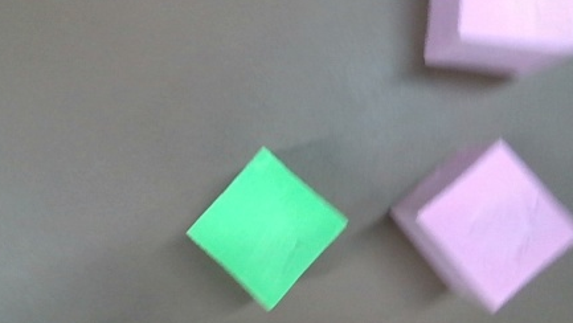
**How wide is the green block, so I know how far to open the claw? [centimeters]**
5.9 centimeters

